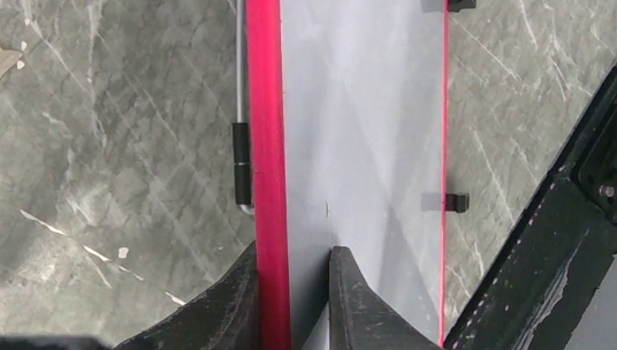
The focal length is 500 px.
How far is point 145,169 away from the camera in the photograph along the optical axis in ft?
1.014

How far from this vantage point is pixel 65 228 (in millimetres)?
295

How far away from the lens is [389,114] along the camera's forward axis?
19.0cm

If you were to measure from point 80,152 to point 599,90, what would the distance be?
1.422 feet

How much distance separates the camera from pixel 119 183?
30.4 centimetres

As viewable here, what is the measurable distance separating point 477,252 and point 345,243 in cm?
29.4

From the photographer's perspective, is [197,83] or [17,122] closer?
[17,122]

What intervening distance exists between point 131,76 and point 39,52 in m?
0.050

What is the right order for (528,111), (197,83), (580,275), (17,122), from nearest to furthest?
(17,122), (197,83), (528,111), (580,275)

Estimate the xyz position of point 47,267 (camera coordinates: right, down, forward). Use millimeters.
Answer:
(-153, 55, 294)

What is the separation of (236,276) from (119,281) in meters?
0.225

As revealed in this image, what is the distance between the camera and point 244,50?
12.72 inches

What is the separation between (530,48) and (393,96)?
0.275m

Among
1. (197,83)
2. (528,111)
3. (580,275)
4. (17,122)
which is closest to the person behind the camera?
(17,122)

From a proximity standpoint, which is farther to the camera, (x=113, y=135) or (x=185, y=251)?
(x=185, y=251)

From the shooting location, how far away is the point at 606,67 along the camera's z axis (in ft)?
1.463

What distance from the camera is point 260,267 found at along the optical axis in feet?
0.371

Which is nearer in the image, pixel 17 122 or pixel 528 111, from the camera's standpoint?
pixel 17 122

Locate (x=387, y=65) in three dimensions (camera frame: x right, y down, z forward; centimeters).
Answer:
(3.0, -4.1, 18.6)

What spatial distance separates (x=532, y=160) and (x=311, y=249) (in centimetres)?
35.5

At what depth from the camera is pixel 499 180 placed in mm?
410

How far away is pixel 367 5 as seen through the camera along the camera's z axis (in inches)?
6.47

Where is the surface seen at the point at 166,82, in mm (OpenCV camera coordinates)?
(-87, -56, 309)
